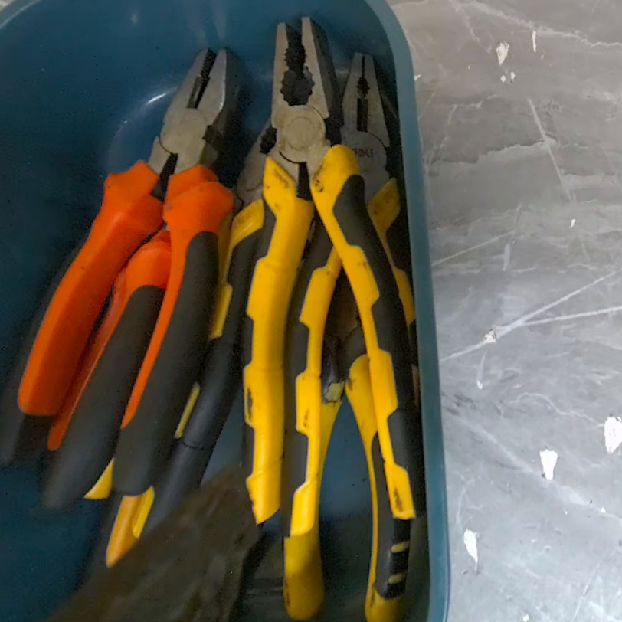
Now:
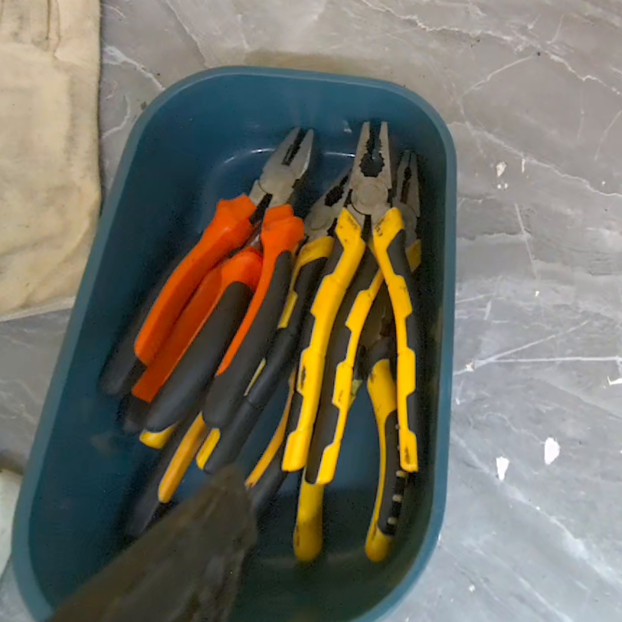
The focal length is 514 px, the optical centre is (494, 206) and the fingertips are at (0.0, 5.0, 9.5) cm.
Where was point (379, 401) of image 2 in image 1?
[362, 416]
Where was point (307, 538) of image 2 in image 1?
[300, 593]
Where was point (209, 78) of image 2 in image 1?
[37, 3]
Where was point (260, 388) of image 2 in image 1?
[201, 422]
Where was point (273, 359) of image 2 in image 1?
[210, 382]
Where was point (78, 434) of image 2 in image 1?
out of view
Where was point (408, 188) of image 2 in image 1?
[367, 108]
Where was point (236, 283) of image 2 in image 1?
[145, 287]
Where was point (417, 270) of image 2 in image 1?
[396, 223]
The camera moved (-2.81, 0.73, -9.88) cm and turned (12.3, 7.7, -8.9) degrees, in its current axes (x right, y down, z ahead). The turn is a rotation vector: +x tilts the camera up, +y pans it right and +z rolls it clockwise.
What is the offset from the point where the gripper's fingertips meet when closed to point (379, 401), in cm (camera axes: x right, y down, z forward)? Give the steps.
Same point in image 1: (362, 416)
Lens distortion: small
With the camera's turn undone = (362, 416) rotated by (-12.3, -7.7, 8.9) degrees = (217, 541)
Parallax in x = 217 - 379 = -162 px
Pixels from centre = 217 - 494 = -277 px
Depth = (focal length * move right - pixels from centre * move ahead) / parallax = (514 * (-2.81) - (-277) * (-9.88)) / (-162) = (-1444.34 - 2736.76) / (-162) = -4181.1 / (-162) = 25.8 cm
Right of the camera ~ -5.8 cm
Down from the camera ~ 9.2 cm
Offset = (right, down, depth) - fingertips = (-5.8, 9.2, 25.8) - (0.0, 5.0, 9.5) = (-5.8, 4.2, 16.3) cm
Would the fingertips close on that exact spot? no
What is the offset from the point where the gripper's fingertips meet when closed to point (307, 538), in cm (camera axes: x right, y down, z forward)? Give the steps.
Same point in image 1: (300, 593)
Lens distortion: small
With the camera's turn undone = (300, 593) rotated by (-12.3, -7.7, 8.9) degrees = (71, 793)
Parallax in y = 793 - 538 = 255 px
Pixels from centre = 793 - 206 = 587 px
Depth = (focal length * move down - pixels from centre * move ahead) / parallax = (514 * 0.73 - 587 * (-9.88)) / 255 = (375.22 - (-5799.56)) / 255 = 6174.78 / 255 = 24.2 cm
Right of the camera ~ -8.8 cm
Down from the camera ~ 14.7 cm
Offset = (right, down, depth) - fingertips = (-8.8, 14.7, 24.2) - (0.0, 5.0, 9.5) = (-8.8, 9.7, 14.7) cm
Would the fingertips close on that exact spot? no
